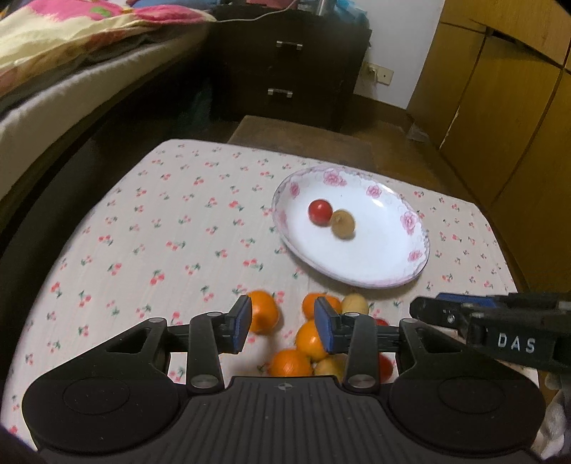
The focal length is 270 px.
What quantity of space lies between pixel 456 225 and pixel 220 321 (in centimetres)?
40.9

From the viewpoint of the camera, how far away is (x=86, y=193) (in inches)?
11.46

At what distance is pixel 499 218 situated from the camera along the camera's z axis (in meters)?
0.679

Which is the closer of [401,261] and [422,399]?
[422,399]

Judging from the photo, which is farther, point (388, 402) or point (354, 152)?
point (354, 152)

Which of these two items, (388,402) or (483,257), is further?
(483,257)

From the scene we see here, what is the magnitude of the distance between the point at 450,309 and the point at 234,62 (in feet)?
3.342

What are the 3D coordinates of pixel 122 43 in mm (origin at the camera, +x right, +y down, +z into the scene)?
(-289, -352, 310)

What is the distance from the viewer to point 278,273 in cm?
26.2

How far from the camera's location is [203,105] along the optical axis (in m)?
0.860

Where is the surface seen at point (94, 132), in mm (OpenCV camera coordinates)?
(-272, -154, 287)

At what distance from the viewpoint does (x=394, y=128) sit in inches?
52.45

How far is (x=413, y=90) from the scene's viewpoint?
1198 mm

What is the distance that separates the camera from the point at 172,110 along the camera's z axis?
60.3cm

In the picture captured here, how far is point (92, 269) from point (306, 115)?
98.1 cm

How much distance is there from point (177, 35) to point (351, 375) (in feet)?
2.499

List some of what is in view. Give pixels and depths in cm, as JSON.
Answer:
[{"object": "tan fruit", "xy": [354, 303], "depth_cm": 22.7}, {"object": "cherry-print tablecloth", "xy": [150, 228], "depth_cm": 26.5}, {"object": "brown fruit", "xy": [343, 224], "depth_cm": 29.3}, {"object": "red tomato", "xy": [320, 211], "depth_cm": 29.6}, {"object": "flowered plate", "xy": [385, 275], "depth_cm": 26.9}]

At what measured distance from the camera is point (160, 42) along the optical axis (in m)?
0.419
